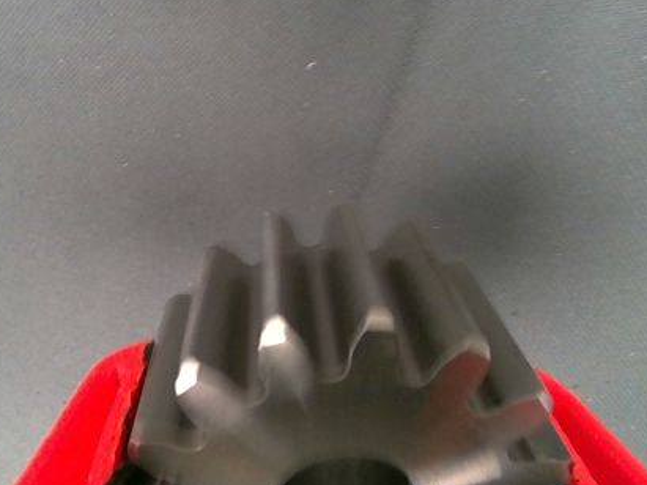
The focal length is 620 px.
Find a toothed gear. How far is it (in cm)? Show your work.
Position in the image: (342, 436)
Edges: (140, 403), (548, 403)
Span in pixels = 548 - 140 = 408 px
Real span ≈ 4.5 cm
Depth = focal length · real span / span in pixels = 620 · 4.5 / 408 = 6.8 cm
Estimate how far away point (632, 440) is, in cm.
17.4
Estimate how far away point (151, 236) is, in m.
0.148
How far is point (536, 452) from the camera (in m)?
0.068
